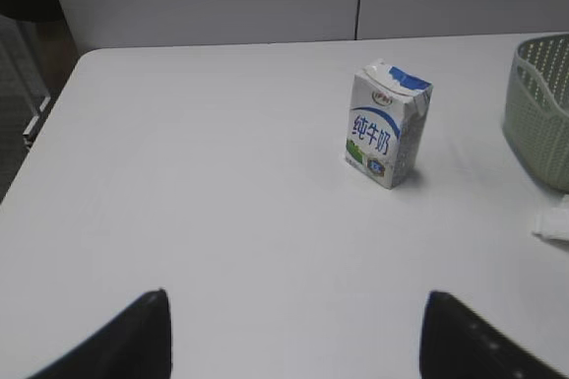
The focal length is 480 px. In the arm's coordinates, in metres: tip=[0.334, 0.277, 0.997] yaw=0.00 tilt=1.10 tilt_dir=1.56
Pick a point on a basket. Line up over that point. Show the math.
Basket: pixel (550, 114)
Going straight down, the gripper lands: below the picture
Gap right in the picture: about 0.242 m
Gap up in the picture: about 0.301 m
Picture right, in the arm's axes = (cos(yaw), sin(yaw)) = (cos(0.00), sin(0.00)) = (1.000, 0.000)
Picture up, in the arm's axes = (-sin(yaw), cos(yaw)) = (0.000, 1.000)
Move = gap right * picture right + gap up * picture up = 0.242 * (1.000, 0.000) + 0.301 * (0.000, 1.000) = (0.242, 0.301) m
Goal = tip + move = (0.334, 0.277) + (0.242, 0.301) = (0.576, 0.578) m
Distance to move = sqrt(0.242^2 + 0.301^2) = 0.386 m
Lined up already (within 0.02 m)? 0.386 >= 0.02, so no
